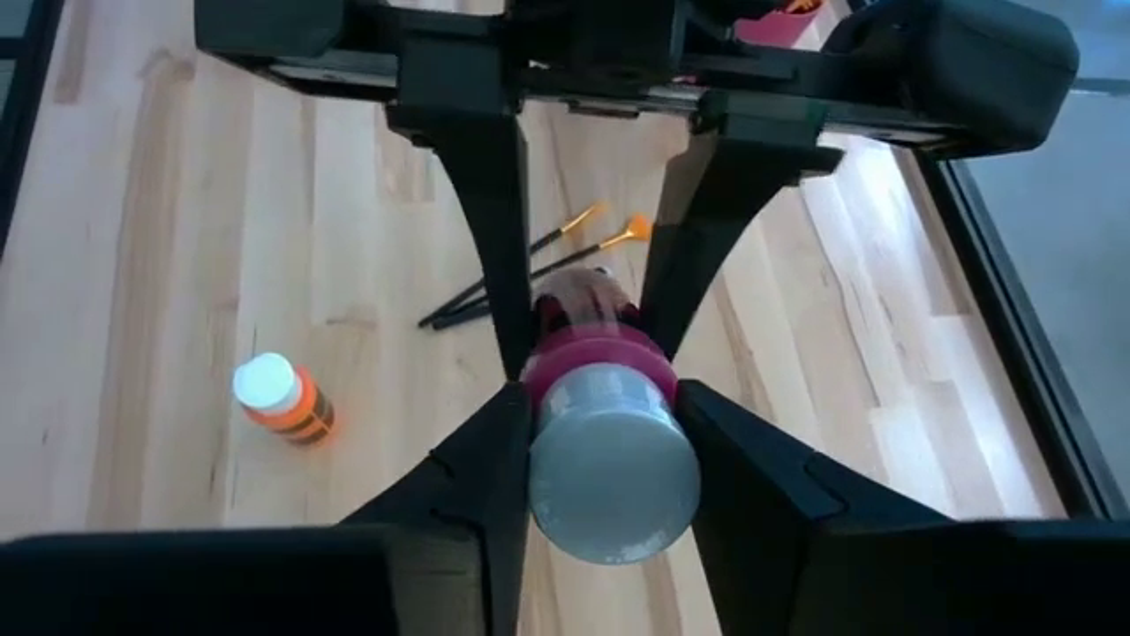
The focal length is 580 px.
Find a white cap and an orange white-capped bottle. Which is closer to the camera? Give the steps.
White cap: at (613, 461), depth ≈ 8.8 cm
Orange white-capped bottle: at (285, 403), depth ≈ 27.8 cm
Compare the depths: 8.8 < 27.8
Answer: white cap
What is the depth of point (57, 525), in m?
0.317
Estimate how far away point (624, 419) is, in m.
0.087
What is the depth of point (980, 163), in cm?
182.7
